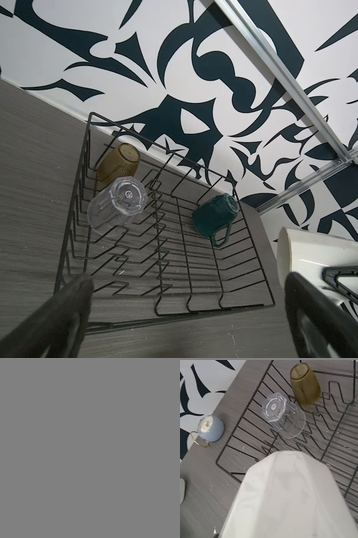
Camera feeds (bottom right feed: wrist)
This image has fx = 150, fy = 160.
The camera sees the surface at (x=319, y=447) at a depth of 36.4 cm.
The camera sees the surface at (x=349, y=415) at a depth of 35.2 cm.
The camera sees the surface at (x=243, y=460) at a depth of 50.8 cm.
